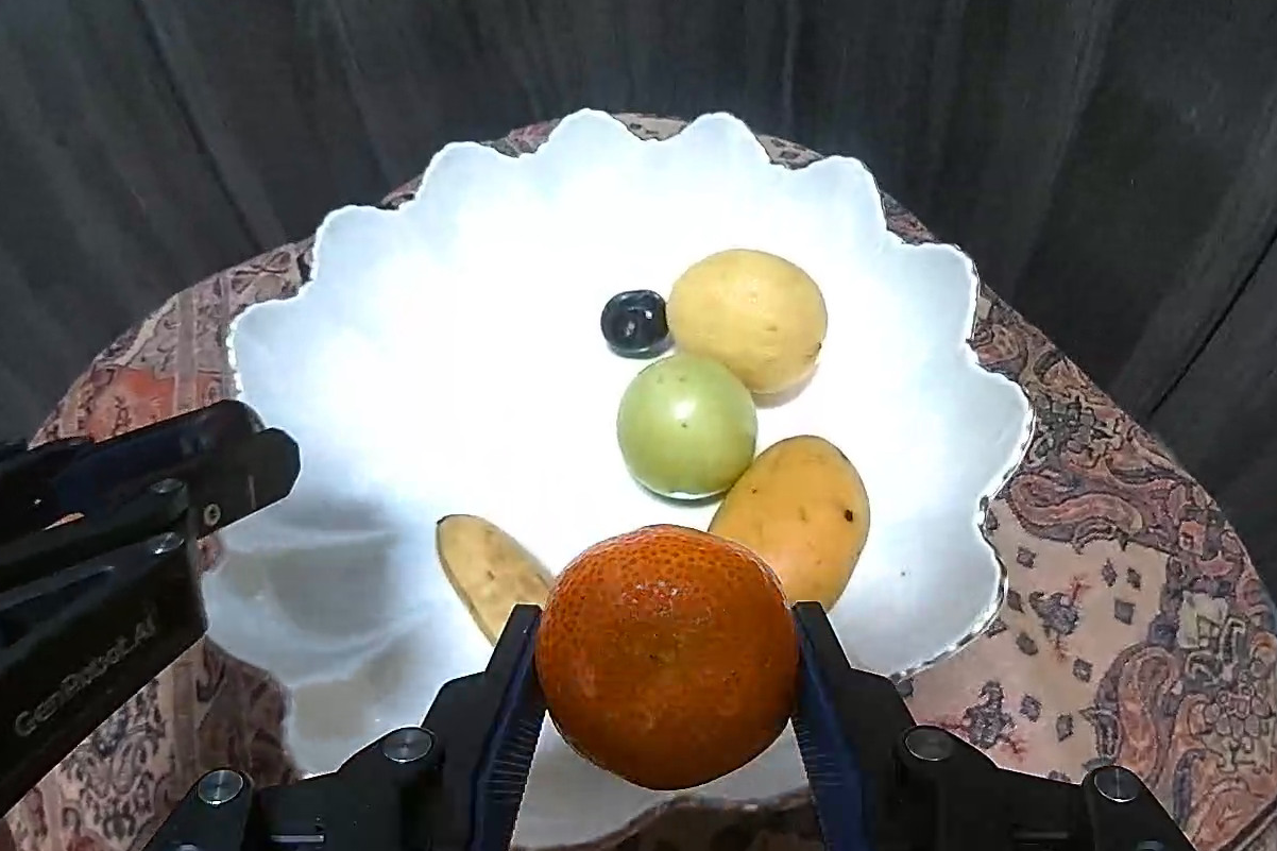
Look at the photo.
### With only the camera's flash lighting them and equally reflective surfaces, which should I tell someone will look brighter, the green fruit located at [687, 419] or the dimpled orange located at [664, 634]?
the dimpled orange

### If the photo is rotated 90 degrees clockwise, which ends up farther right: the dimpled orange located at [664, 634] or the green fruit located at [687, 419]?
the green fruit

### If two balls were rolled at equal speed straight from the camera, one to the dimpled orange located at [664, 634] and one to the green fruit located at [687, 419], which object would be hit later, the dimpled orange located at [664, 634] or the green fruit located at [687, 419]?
the green fruit

